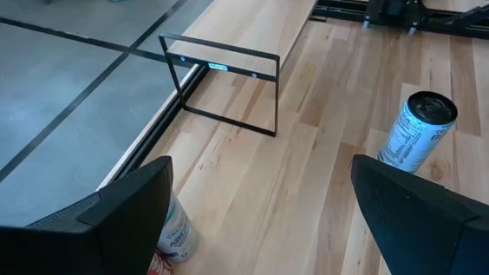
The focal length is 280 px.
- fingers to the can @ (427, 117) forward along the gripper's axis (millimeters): 213
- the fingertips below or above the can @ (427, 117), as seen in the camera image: below
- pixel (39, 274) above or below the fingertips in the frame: below
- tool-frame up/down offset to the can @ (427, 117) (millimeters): 52 down
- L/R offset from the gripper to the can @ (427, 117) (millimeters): 212 to the right
